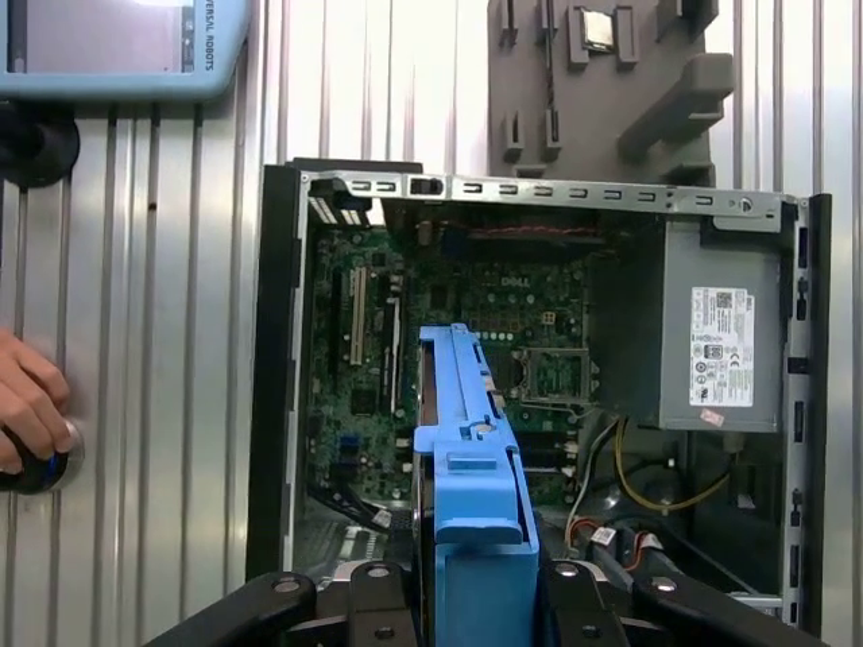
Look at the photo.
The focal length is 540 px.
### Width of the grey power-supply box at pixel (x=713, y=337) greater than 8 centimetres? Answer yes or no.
Yes

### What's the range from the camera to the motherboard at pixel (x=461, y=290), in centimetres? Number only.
48.7

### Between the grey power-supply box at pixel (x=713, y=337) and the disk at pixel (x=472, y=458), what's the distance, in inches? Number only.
11.4

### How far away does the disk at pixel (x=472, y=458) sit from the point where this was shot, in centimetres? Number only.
12.2

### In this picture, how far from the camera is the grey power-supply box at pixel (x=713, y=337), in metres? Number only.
0.348

